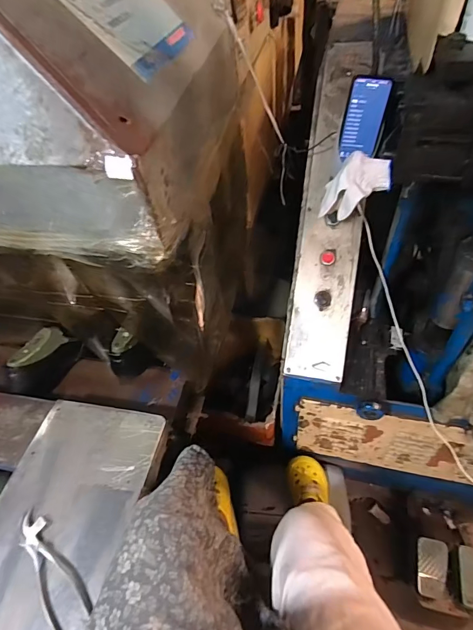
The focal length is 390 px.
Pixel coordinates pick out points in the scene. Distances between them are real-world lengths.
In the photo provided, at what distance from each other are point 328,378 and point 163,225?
1.694 feet

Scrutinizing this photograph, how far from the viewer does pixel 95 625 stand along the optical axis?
1.493 feet

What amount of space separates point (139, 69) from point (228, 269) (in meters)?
0.497

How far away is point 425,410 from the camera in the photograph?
83.8 centimetres

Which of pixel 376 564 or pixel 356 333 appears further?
pixel 376 564

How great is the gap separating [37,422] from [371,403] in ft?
2.138

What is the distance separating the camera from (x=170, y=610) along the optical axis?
456 millimetres

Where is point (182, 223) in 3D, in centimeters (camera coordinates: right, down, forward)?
(-8.0, -13.6, 57.3)

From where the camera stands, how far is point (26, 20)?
412 mm

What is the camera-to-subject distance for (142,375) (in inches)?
32.78

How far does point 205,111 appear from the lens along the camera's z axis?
0.638 meters

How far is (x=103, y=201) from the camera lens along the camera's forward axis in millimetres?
492

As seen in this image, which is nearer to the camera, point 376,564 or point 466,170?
point 466,170

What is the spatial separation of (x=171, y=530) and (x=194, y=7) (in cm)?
82.1

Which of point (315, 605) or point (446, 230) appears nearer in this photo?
point (315, 605)

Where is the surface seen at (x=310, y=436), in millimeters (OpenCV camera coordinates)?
(202, 333, 1062)

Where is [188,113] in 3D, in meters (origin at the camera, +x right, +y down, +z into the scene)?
(-0.071, -0.296, 0.568)

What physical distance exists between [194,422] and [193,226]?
1.718 ft

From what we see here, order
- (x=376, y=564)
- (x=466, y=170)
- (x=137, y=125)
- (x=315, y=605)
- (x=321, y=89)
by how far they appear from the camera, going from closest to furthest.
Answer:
(x=137, y=125) → (x=315, y=605) → (x=466, y=170) → (x=321, y=89) → (x=376, y=564)

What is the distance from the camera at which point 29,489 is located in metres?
0.617

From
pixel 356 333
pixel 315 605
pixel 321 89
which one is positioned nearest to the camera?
pixel 315 605

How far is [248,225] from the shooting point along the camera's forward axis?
109.5cm

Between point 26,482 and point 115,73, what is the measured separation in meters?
0.615
